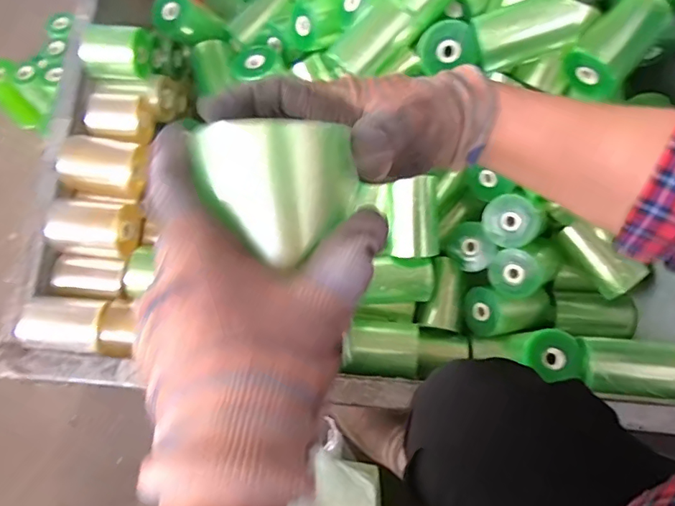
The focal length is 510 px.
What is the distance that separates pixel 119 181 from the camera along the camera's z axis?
2.081 ft

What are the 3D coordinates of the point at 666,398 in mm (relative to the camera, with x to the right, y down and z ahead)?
(363, 160, 562)

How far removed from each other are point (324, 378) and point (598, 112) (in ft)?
0.780

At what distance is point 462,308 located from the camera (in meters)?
0.726

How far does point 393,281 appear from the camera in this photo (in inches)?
26.83

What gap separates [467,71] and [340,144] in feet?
0.385

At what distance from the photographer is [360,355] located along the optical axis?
649mm

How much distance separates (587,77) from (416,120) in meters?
0.437

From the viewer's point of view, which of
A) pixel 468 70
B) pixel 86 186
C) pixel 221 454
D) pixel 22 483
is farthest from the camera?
pixel 22 483

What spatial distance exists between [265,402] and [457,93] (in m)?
0.206

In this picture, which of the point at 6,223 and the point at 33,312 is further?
the point at 6,223

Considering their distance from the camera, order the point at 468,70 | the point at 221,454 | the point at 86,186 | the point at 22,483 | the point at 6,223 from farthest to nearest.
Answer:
the point at 6,223 > the point at 22,483 > the point at 86,186 > the point at 468,70 > the point at 221,454

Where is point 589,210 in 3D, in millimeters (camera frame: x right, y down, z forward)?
(162, -27, 329)

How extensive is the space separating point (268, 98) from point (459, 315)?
513 mm

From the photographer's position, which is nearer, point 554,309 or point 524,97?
point 524,97

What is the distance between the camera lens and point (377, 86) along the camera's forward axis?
0.284m

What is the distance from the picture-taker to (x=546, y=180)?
321 millimetres

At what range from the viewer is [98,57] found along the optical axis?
655 mm

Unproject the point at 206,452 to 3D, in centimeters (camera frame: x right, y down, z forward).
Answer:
(-3.9, 6.0, 15.3)

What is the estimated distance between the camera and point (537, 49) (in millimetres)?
594

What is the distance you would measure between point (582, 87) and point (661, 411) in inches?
15.17

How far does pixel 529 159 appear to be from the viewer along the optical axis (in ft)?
1.022
